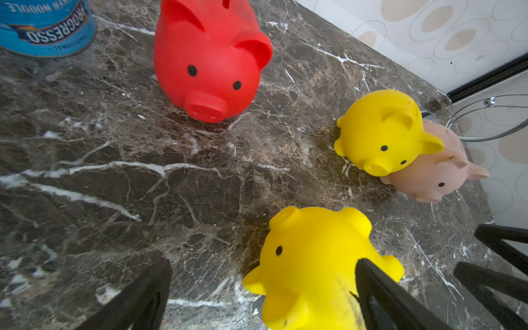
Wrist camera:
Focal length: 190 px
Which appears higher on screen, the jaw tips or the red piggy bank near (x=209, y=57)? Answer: The red piggy bank near (x=209, y=57).
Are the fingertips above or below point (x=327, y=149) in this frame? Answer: Below.
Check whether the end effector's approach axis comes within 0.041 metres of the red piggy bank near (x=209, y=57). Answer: No
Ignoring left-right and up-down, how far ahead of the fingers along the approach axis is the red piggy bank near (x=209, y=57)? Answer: About 0.098 metres.
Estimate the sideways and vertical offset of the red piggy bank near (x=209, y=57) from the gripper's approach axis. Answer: Left by 0.040 metres; up by 0.093 metres.
